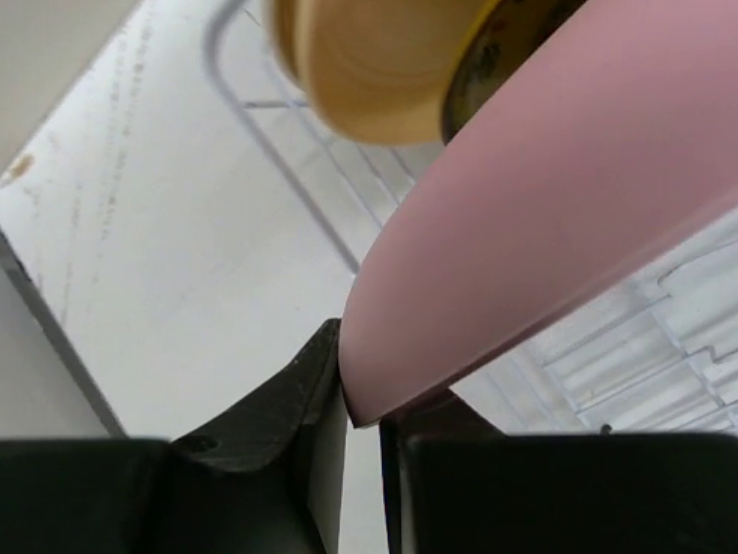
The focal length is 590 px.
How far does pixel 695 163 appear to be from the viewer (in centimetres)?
6.1

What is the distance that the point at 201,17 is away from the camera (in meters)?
0.382

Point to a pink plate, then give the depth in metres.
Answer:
(621, 142), 0.067 metres

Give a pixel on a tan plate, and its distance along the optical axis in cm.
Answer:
(382, 38), 20.9 cm

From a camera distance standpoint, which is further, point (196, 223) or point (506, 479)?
point (196, 223)

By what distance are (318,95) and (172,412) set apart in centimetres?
33.9

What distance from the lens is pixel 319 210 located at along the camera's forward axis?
376 mm

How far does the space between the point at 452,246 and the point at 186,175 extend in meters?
0.359

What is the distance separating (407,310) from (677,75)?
49 mm

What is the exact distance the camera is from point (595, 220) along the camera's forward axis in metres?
0.069

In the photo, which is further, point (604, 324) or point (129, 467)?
point (604, 324)

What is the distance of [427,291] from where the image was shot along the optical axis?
3.54 inches

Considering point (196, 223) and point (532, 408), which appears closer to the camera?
point (532, 408)

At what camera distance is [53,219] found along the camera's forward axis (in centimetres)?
47.0

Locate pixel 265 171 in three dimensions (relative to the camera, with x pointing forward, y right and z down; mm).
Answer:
(386, -68, -69)

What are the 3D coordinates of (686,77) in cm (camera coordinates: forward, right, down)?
(6.3, 3.5, -2.2)

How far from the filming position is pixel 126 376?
47.1 cm

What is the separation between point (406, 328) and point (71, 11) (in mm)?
387

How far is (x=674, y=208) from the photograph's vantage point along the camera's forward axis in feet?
0.204
